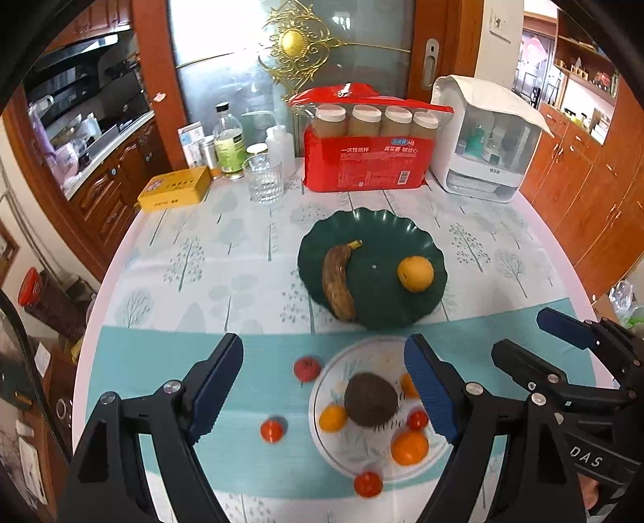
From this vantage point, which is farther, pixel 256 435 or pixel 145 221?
pixel 145 221

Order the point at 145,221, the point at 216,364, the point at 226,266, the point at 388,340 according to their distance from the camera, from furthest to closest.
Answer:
the point at 145,221 → the point at 226,266 → the point at 388,340 → the point at 216,364

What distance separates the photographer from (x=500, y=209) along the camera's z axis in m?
0.518

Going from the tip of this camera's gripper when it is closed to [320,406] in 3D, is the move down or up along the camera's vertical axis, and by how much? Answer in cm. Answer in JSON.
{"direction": "down", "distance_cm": 13.3}

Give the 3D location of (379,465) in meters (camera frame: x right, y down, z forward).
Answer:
(0.072, 0.236, 0.229)

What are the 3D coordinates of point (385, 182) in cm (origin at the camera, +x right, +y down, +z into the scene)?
(14.7, -20.4, 51.8)

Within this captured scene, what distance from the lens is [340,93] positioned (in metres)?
0.362

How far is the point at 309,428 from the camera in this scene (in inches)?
10.28

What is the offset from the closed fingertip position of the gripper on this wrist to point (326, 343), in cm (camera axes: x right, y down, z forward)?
(0.9, 6.2, 20.0)

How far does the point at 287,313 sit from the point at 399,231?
0.822ft

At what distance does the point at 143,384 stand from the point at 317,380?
26.8 centimetres

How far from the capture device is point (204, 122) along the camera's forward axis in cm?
53.7

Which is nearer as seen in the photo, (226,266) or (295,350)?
(295,350)

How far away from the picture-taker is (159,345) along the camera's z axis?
31.8 centimetres

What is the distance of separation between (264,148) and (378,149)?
0.281 metres

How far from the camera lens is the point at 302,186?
54.7 centimetres

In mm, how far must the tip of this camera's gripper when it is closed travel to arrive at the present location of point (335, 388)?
199

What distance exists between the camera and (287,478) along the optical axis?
0.219 metres

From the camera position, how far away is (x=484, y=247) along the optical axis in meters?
0.436

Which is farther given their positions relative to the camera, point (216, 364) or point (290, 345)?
point (290, 345)

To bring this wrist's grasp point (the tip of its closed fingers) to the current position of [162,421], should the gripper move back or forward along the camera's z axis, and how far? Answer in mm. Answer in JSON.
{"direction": "back", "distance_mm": 76}

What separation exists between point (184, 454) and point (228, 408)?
0.899ft

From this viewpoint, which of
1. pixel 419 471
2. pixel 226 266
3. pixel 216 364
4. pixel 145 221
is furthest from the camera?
pixel 145 221

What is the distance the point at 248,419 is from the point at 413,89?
79.4 centimetres

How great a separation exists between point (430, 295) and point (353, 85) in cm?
39.5

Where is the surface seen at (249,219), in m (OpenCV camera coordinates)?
(-0.145, -0.109, 0.482)

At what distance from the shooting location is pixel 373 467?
22.8 centimetres
